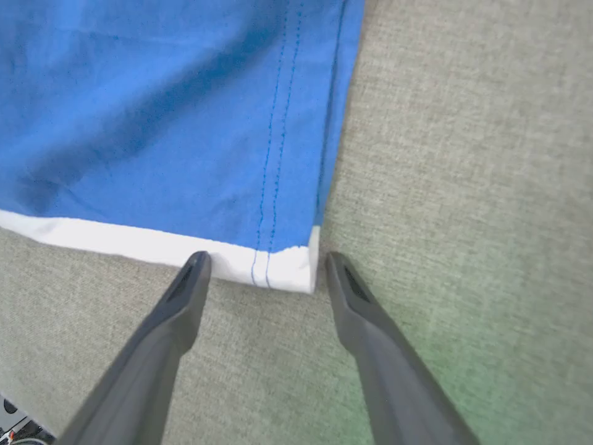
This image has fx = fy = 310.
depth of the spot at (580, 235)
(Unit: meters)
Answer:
0.093 meters
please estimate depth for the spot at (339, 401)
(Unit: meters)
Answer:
0.099 meters
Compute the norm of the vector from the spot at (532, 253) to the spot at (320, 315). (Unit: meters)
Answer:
0.066 meters
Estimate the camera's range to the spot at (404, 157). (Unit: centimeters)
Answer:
10.3 centimeters
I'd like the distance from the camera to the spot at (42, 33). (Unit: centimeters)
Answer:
10.5 centimeters
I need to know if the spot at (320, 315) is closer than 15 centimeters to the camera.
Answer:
yes
